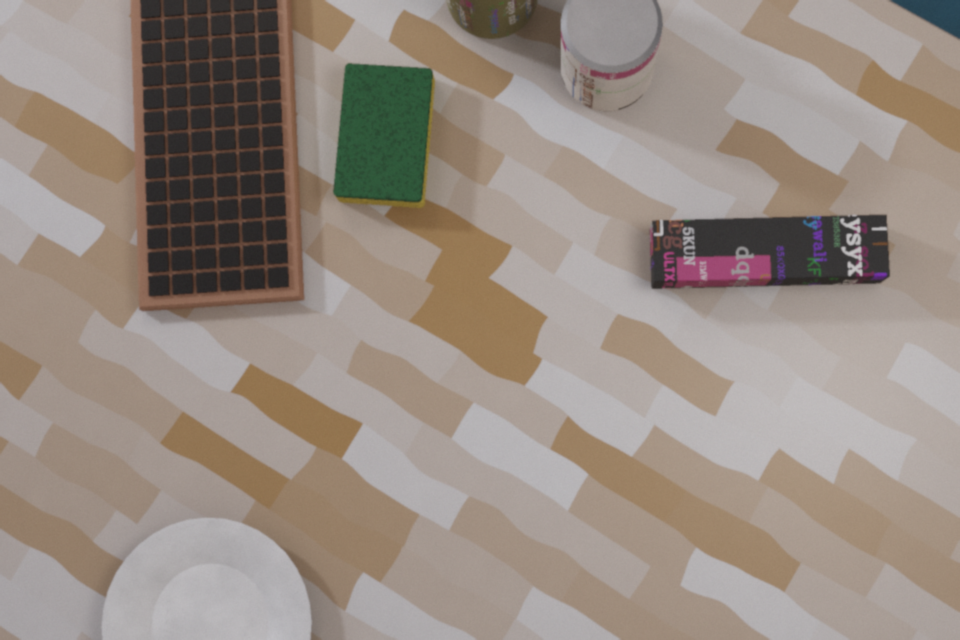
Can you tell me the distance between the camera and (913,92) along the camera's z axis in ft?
3.716

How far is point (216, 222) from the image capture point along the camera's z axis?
1.135 m

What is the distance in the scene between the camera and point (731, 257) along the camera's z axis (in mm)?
1087

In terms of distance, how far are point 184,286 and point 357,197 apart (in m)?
0.153

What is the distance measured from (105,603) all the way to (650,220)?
51.5 centimetres

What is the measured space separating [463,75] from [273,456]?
13.37 inches

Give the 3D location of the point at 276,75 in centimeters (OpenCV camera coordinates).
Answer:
(-16.3, -19.5, 114.5)

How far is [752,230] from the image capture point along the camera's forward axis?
1.089 metres

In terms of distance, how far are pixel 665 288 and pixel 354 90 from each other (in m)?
0.290

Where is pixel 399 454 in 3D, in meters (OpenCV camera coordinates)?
(-0.063, 0.105, 1.117)

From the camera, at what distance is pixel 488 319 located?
3.698 ft

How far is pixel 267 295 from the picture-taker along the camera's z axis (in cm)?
112.5

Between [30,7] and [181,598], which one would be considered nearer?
[181,598]

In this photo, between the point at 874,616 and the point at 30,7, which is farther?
the point at 30,7

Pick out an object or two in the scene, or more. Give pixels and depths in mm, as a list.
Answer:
- keyboard (215, 153): 1140 mm
- box (769, 251): 1086 mm

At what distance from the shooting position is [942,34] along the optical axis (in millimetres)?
1138

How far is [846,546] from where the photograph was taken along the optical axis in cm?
108.9

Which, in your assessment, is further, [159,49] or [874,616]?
[159,49]
